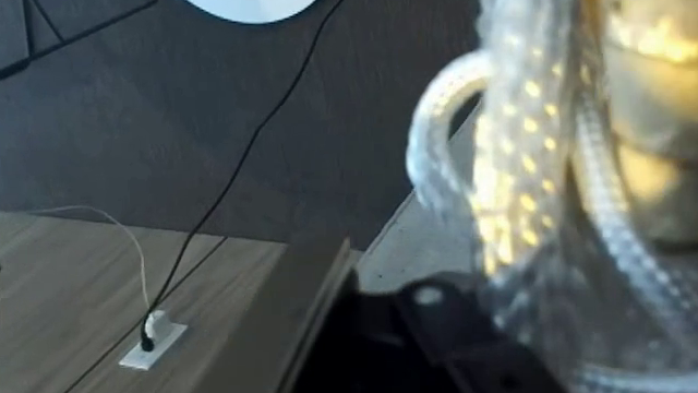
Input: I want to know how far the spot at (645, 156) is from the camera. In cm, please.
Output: Measured from the camera, the spot at (645, 156) is 12.8 cm away.
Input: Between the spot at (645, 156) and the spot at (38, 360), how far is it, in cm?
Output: A straight line from the spot at (38, 360) to the spot at (645, 156) would be 197.0 cm long.
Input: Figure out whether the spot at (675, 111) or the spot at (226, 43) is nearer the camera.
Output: Of the two, the spot at (226, 43) and the spot at (675, 111), the one nearest the camera is the spot at (675, 111).
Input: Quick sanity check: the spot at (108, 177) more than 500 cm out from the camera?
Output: Nope
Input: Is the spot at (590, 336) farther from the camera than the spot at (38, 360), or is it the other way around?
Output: As for the spot at (590, 336) and the spot at (38, 360), the farther away is the spot at (38, 360).
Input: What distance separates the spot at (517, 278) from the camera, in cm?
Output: The range from the camera to the spot at (517, 278) is 12.6 cm.
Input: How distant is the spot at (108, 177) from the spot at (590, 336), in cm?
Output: Measured point to point, the spot at (590, 336) and the spot at (108, 177) are 223.9 cm apart.
